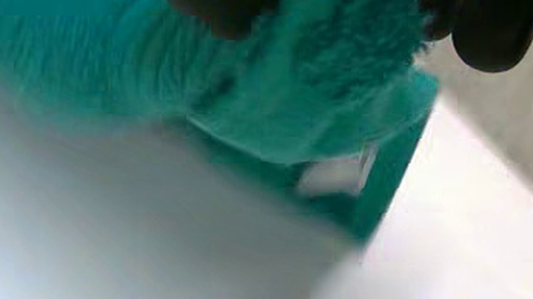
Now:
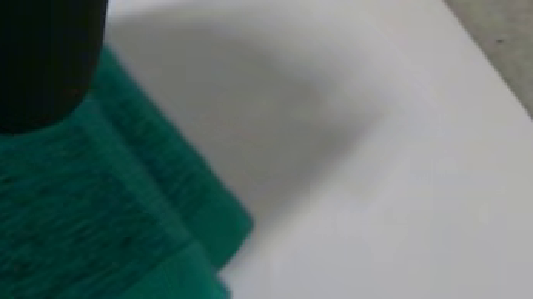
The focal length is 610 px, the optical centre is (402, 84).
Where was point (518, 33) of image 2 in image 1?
out of view
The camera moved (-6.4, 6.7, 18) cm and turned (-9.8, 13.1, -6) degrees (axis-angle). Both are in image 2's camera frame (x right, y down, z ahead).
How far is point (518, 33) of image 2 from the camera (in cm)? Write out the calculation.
Match in image 1: out of view, so can't triangulate
Estimated depth: about 52.3 cm
